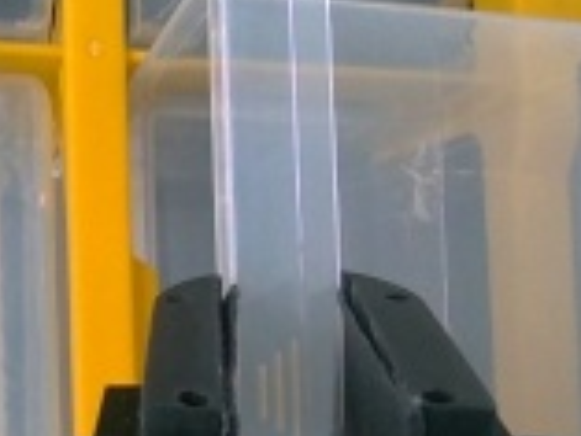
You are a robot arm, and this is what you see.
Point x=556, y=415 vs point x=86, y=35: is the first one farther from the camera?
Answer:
Yes
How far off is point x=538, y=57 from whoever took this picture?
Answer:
17.4cm
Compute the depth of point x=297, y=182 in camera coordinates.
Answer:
9.8cm
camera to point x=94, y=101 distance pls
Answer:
15.2cm
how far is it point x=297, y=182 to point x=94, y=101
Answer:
6.8cm
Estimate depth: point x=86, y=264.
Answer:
14.9cm
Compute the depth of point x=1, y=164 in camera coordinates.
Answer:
15.3cm
